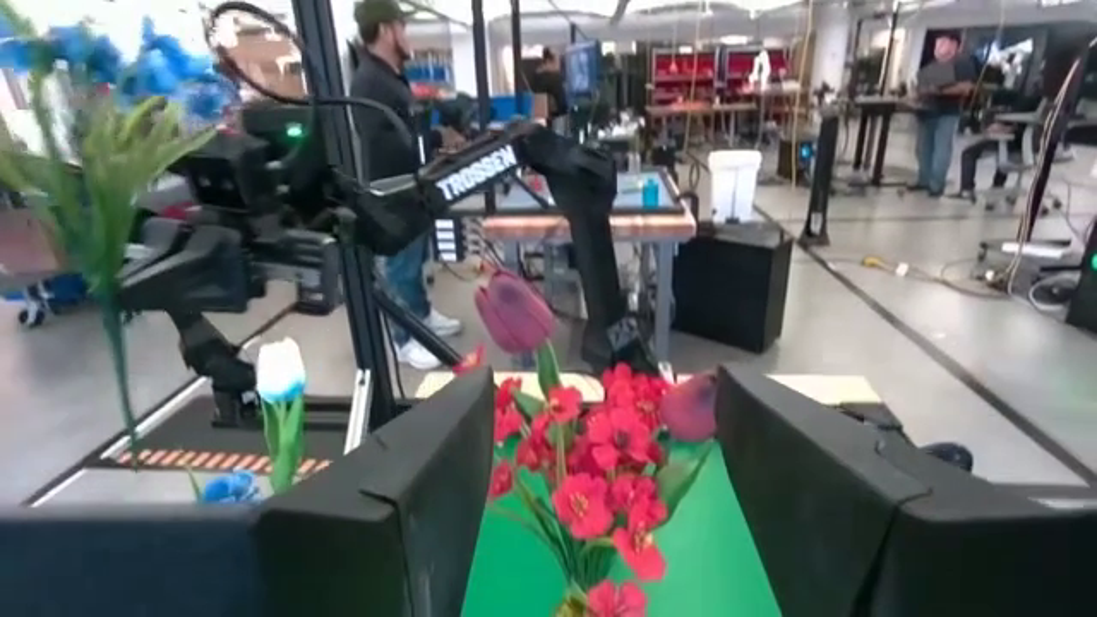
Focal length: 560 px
open gripper how much for the pink tulip bud at 516,316?
Answer: Width-wise, the pink tulip bud at 516,316 comes in at 1.2in.
Range to the pink tulip bud at 516,316?
Answer: The distance from the camera to the pink tulip bud at 516,316 is 10.9in.
